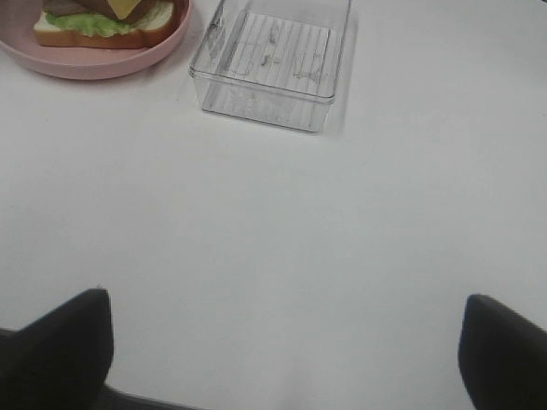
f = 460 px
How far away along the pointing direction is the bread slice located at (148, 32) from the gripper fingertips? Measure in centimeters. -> Something like 40.0 cm.
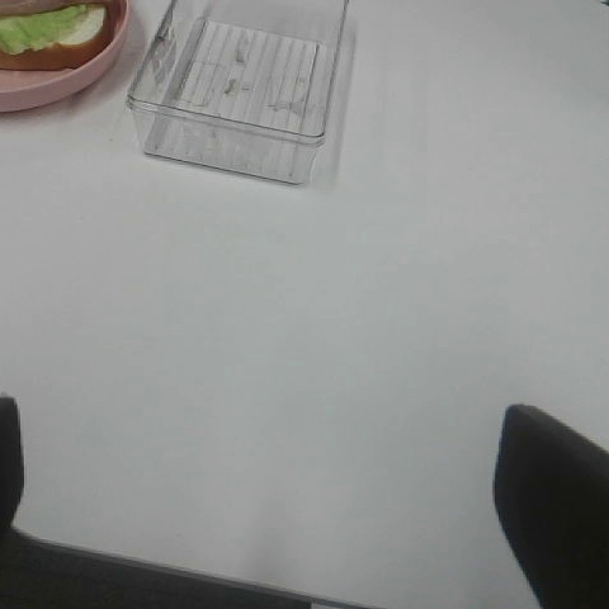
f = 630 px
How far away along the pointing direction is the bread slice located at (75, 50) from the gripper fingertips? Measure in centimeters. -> Something like 40.2 cm.
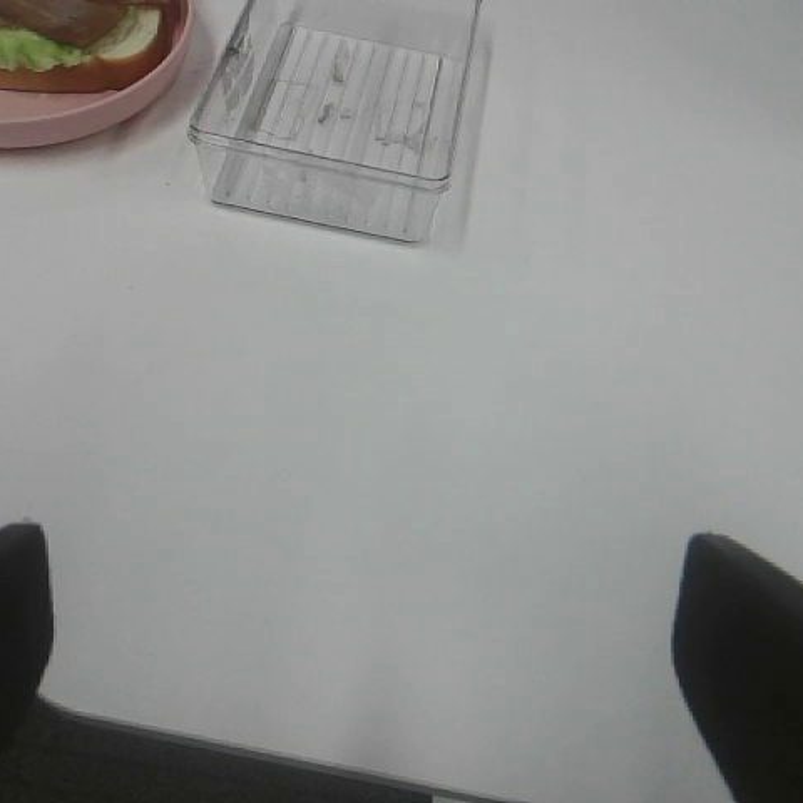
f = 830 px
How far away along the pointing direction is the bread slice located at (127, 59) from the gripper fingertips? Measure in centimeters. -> Something like 40.4 cm.
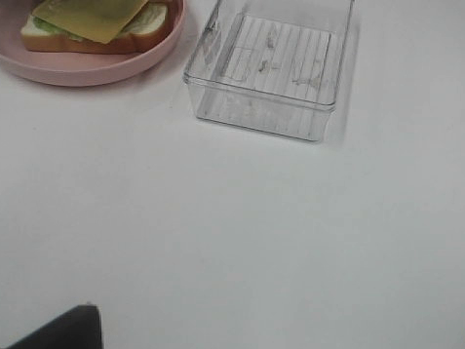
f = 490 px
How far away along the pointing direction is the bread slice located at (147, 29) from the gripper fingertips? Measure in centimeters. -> Something like 40.9 cm.
